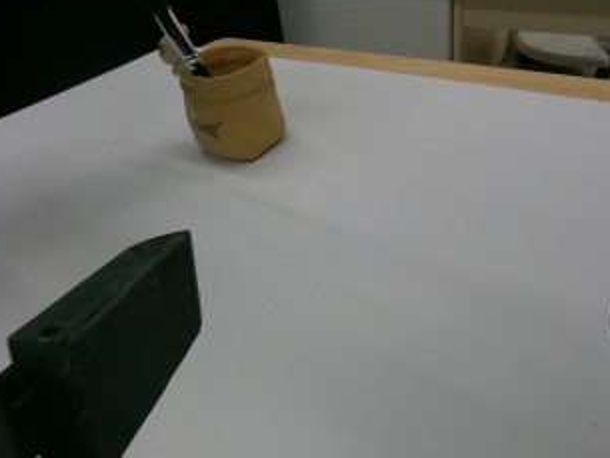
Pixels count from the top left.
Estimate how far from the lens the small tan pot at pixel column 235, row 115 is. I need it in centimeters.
Approx. 35 cm
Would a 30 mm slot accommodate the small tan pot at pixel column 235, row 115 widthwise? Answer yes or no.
No
